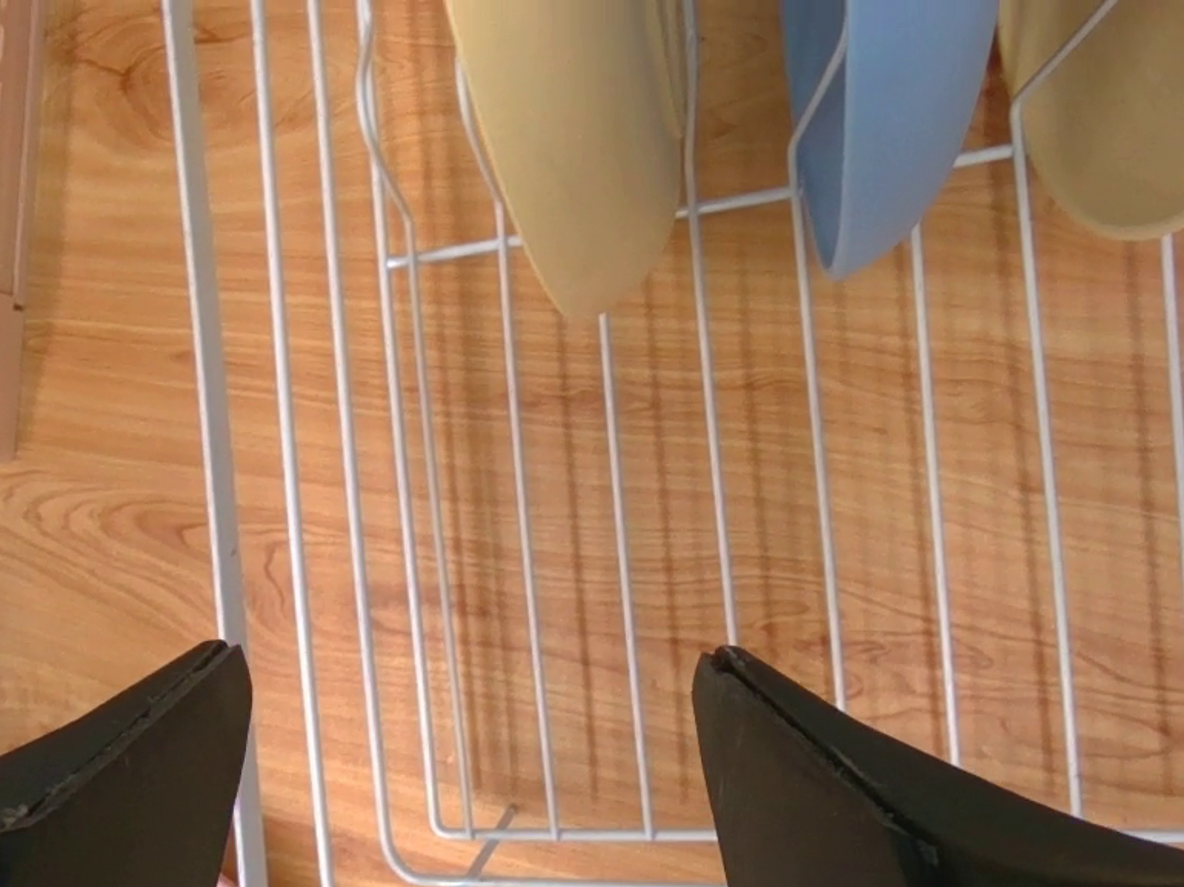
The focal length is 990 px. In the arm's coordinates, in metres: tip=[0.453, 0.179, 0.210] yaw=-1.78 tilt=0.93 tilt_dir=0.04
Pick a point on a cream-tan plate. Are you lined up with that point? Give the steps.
Cream-tan plate: at (572, 63)
Going straight down, the gripper lands at: (653, 605)
Gap right in the picture ≈ 0.010 m (as if seen from straight overhead; perspective puts the point's pixel left of the landing spot)
Gap up in the picture ≈ 0.106 m
Picture right, in the arm's axes = (cos(yaw), sin(yaw)) = (cos(-1.78), sin(-1.78)) = (-0.208, -0.978)
Picture up, in the arm's axes = (-sin(yaw), cos(yaw)) = (0.978, -0.208)
Move = gap right · picture right + gap up · picture up = 0.010 · (-0.208, -0.978) + 0.106 · (0.978, -0.208) = (0.102, -0.032) m
Target = tip + move = (0.453, 0.179) + (0.102, -0.032) = (0.555, 0.147) m
Distance to move = √(0.102² + (-0.032)²) = 0.107 m
Lined up (within 0.02 m)? 0.107 ≥ 0.02, so no
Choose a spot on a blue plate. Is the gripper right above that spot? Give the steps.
Blue plate: at (934, 66)
Going straight down, the gripper lands at: (653, 605)
Gap right in the picture ≈ 0.072 m
Gap up in the picture ≈ 0.099 m
Picture right, in the arm's axes = (cos(yaw), sin(yaw)) = (cos(-1.78), sin(-1.78)) = (-0.208, -0.978)
Picture up, in the arm's axes = (-sin(yaw), cos(yaw)) = (0.978, -0.208)
Move = gap right · picture right + gap up · picture up = 0.072 · (-0.208, -0.978) + 0.099 · (0.978, -0.208) = (0.082, -0.091) m
Target = tip + move = (0.453, 0.179) + (0.082, -0.091) = (0.535, 0.088) m
Distance to move = √(0.082² + (-0.091)²) = 0.122 m
Lined up (within 0.02 m)? 0.122 ≥ 0.02, so no
